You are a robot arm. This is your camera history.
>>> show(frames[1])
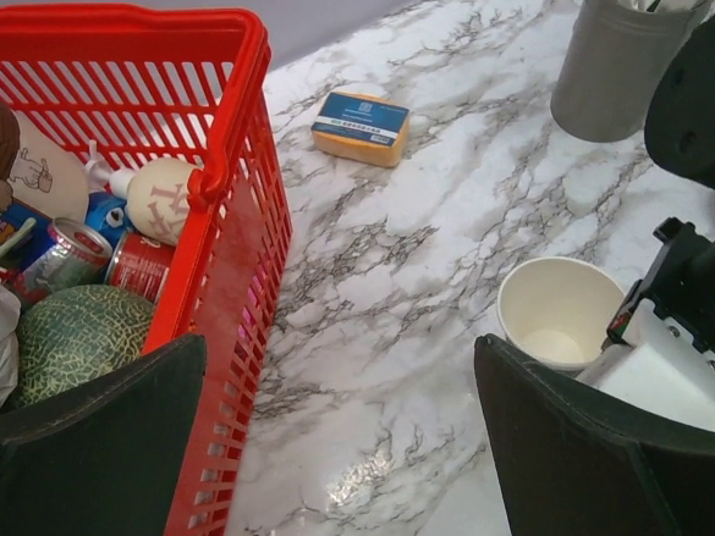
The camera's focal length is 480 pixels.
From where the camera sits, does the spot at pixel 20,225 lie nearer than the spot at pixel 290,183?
yes
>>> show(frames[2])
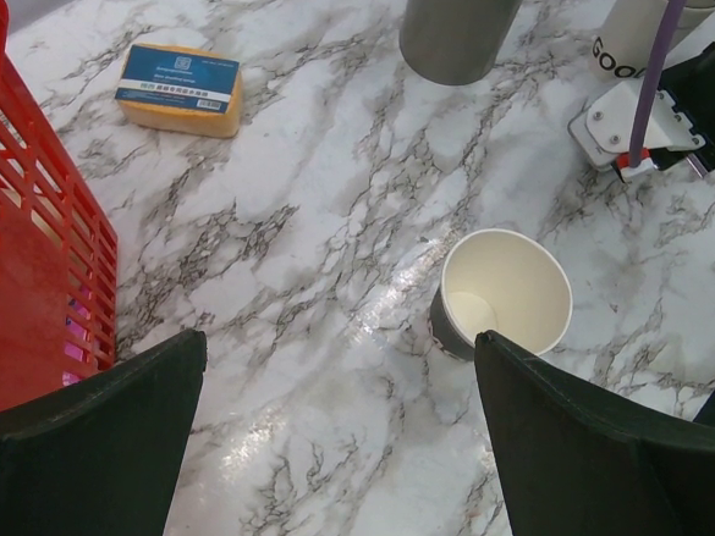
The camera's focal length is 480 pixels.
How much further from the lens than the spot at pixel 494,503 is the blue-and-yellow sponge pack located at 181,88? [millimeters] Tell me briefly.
Roughly 63 millimeters.
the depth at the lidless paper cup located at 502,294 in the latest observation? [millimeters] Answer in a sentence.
The camera is 396 millimeters from the lidless paper cup located at 502,294 in the latest observation.
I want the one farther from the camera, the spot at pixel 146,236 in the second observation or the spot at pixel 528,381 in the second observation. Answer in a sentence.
The spot at pixel 146,236 in the second observation is the more distant one.
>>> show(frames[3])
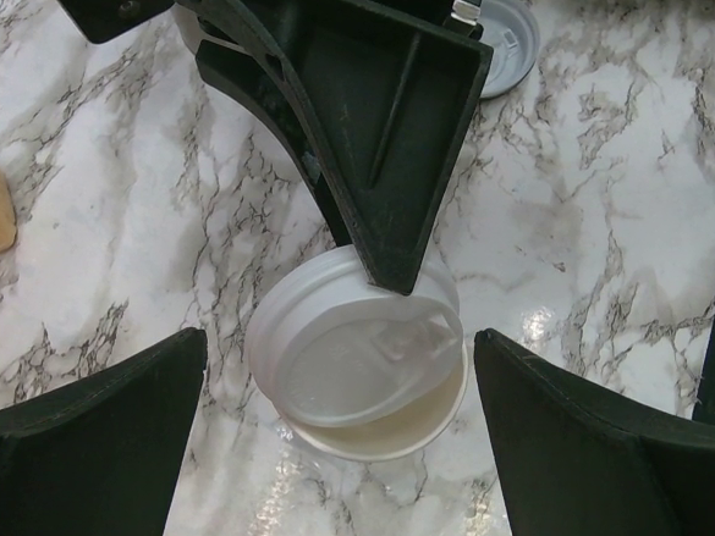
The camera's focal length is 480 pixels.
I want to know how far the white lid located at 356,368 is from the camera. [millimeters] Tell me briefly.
174 millimeters from the camera.
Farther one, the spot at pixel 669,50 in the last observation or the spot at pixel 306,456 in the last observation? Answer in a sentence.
The spot at pixel 669,50 in the last observation is the farther one.
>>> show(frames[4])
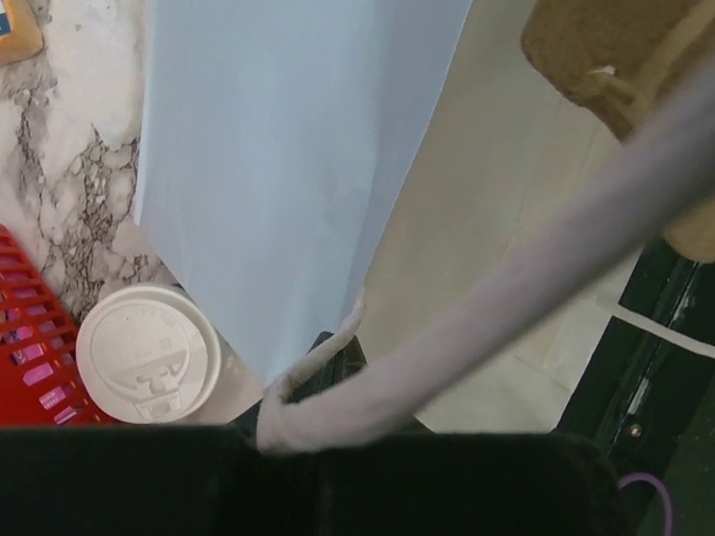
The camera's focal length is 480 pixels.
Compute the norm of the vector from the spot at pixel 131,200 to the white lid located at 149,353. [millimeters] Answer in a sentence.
The distance is about 156 millimeters.
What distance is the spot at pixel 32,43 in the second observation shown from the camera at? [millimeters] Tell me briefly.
477 millimeters or so.
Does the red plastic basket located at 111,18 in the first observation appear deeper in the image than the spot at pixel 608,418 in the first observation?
yes
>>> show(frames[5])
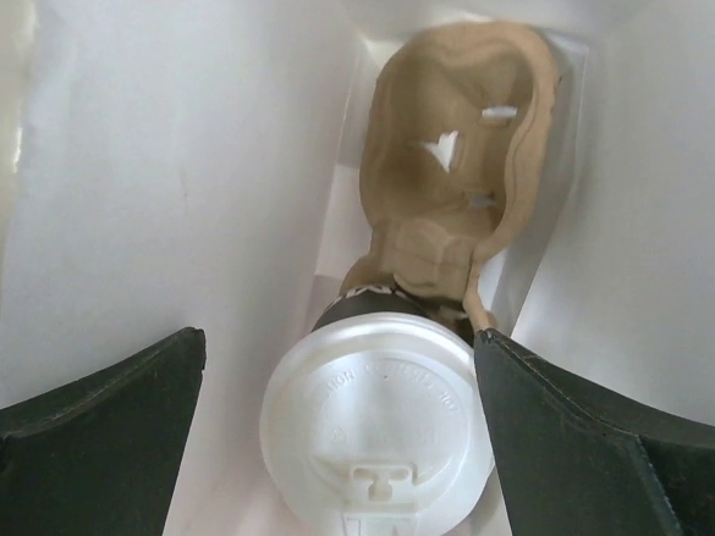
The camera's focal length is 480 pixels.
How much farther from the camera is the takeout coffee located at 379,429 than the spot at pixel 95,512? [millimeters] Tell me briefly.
By about 64 millimeters.
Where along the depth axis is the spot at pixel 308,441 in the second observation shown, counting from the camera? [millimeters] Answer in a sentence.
I'd say 375 millimeters.
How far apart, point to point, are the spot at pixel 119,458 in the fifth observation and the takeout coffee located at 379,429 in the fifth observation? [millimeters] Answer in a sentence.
They're about 80 millimeters apart.
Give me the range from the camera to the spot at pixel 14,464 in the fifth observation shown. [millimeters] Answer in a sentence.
That's 67 millimeters.
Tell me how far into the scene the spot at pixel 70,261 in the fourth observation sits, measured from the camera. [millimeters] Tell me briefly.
Somewhere near 392 millimeters.
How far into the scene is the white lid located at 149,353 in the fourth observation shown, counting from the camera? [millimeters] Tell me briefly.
289 millimeters from the camera.
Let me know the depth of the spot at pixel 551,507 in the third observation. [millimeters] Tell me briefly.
Close to 92 millimeters.
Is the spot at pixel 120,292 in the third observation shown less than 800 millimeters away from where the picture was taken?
yes
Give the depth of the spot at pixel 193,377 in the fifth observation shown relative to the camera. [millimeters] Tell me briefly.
Estimated at 140 millimeters.
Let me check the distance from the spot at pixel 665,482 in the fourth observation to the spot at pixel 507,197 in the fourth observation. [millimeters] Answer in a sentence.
I get 316 millimeters.
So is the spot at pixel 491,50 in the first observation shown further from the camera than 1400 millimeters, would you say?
no
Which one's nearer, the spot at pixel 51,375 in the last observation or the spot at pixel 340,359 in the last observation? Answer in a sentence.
It looks like the spot at pixel 51,375 in the last observation is nearer.
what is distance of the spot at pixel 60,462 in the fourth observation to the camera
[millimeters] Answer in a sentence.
The depth is 32 millimeters.
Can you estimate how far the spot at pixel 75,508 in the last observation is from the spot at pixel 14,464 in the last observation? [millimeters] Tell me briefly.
Looks like 20 millimeters.
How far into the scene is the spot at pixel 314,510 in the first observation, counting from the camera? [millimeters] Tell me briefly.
403 millimeters.
